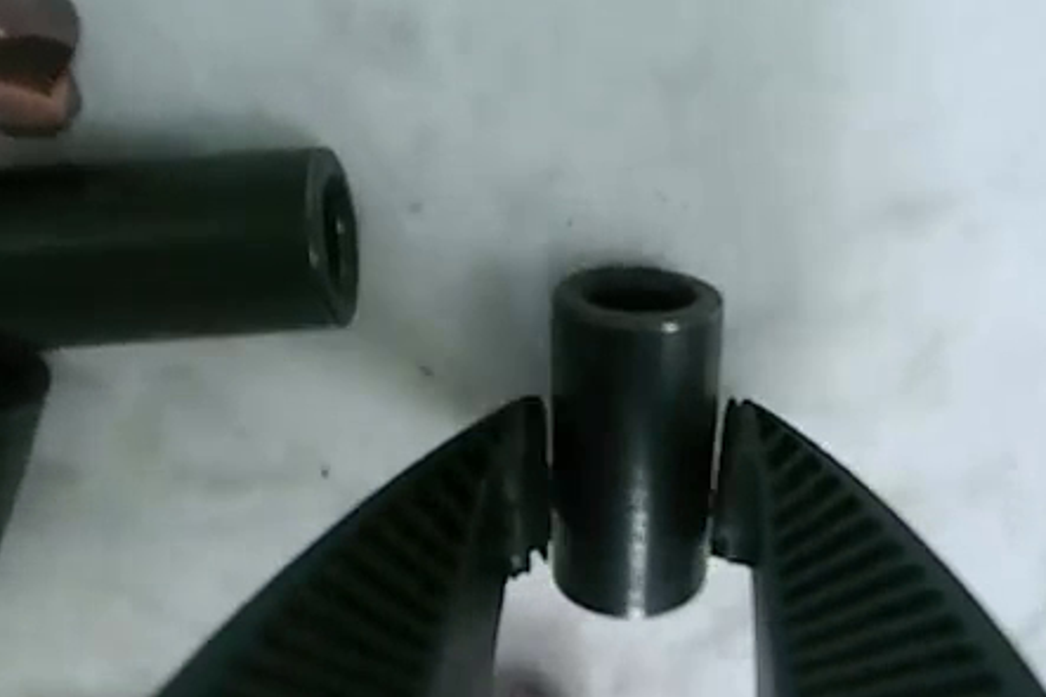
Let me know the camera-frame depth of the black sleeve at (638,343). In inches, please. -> Looks like 4.6 inches.
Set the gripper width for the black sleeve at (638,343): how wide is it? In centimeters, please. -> That'd be about 1.9 centimeters.
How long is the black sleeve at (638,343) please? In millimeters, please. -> It's about 43 millimeters long.
